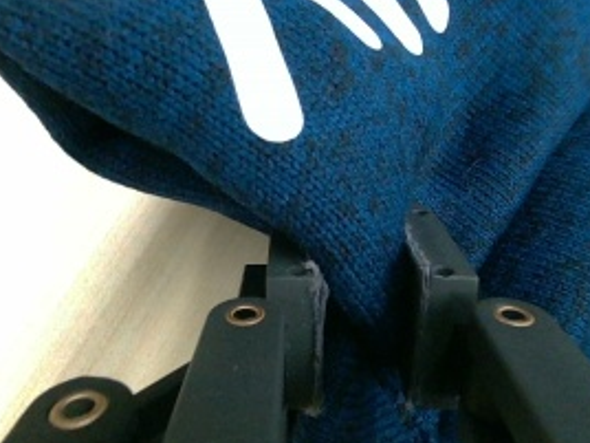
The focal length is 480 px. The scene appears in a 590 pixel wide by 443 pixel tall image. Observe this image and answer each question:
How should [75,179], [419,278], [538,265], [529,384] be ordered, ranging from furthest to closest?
[75,179], [538,265], [419,278], [529,384]

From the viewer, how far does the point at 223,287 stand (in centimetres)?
15.4

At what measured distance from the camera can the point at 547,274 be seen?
11.0 centimetres

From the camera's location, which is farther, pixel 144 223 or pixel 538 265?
pixel 144 223

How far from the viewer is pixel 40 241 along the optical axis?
0.462ft

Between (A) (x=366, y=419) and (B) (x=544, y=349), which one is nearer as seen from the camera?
(B) (x=544, y=349)

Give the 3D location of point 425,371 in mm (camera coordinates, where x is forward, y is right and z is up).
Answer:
(81, 22, -26)

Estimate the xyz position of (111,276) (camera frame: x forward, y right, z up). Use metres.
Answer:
(0.145, -0.055, -0.016)

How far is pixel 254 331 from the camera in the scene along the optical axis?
0.068 metres

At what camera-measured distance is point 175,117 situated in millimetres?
72

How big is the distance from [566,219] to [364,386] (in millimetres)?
67

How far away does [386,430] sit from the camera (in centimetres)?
9.0

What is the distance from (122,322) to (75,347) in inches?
0.54

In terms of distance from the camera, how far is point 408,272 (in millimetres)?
87

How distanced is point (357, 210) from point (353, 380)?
3.4 cm

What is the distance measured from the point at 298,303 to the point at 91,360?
0.089 metres

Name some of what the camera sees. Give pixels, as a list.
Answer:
- blue knit (414, 111)

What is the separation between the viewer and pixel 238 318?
0.238 ft
